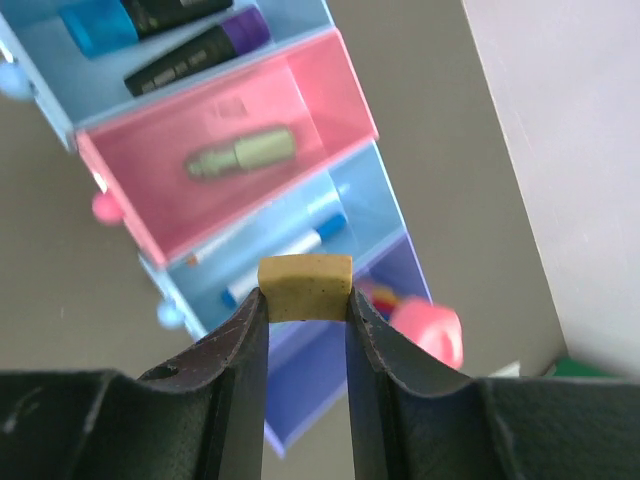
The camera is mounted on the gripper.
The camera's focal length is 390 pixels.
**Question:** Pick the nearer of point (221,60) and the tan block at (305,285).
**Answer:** tan block at (305,285)

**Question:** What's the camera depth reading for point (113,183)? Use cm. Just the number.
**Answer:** 19

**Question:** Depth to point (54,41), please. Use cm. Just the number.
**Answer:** 22

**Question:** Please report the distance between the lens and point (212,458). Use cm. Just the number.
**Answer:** 6

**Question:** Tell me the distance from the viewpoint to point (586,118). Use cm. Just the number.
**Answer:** 39

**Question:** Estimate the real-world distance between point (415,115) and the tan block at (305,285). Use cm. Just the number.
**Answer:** 31

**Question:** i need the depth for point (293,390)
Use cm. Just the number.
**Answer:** 30

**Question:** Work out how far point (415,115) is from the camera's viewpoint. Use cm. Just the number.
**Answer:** 39

